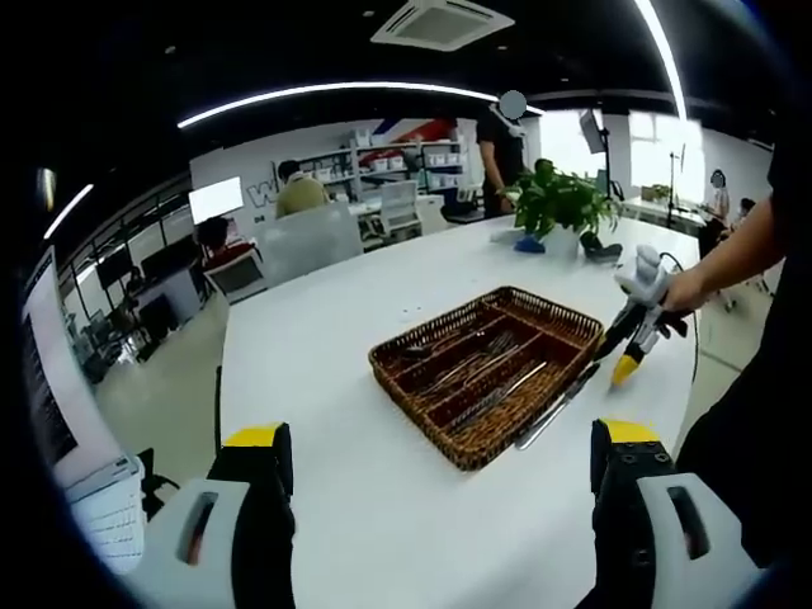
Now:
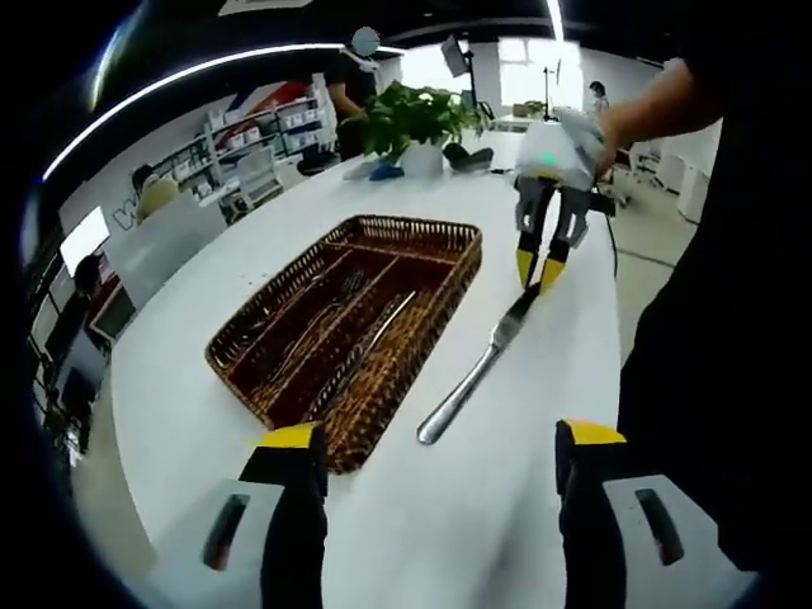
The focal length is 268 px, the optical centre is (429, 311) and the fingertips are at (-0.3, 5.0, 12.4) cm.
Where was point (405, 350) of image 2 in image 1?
[536, 403]
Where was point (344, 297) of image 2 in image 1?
[491, 350]
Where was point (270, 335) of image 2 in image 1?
[433, 362]
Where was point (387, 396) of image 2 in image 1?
[514, 429]
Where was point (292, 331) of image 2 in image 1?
[447, 363]
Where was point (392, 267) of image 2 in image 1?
[536, 339]
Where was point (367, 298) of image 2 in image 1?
[515, 358]
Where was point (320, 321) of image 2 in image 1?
[471, 363]
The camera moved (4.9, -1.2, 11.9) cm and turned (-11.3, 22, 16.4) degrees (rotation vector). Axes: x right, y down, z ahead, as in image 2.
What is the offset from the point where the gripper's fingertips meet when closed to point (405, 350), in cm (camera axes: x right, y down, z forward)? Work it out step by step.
In image 1: (536, 403)
Lens distortion: too large to triangulate
Estimated depth: about 23.1 cm
Right of the camera = (x - centre x) * depth / focal length = (405 - 429) * 23.1 / 268 = -2.1 cm
Down from the camera = (y - centre y) * depth / focal length = (350 - 311) * 23.1 / 268 = 3.4 cm
From the fingertips = (right, down, depth) - fingertips = (-2.1, 3.4, 23.1) - (-0.3, 5.0, 12.4) = (-1.8, -1.6, 10.7) cm
Between the fingers? no
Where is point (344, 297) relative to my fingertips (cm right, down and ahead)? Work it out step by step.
In image 1: (491, 350)
Lens distortion: too large to triangulate
Estimated depth: about 35.7 cm
Right of the camera: about -11.8 cm
Down from the camera: about -2.0 cm
From the fingertips = (right, down, depth) - fingertips = (-11.8, -2.0, 35.7) - (-0.3, 5.0, 12.4) = (-11.5, -7.0, 23.3) cm
Between the fingers? no
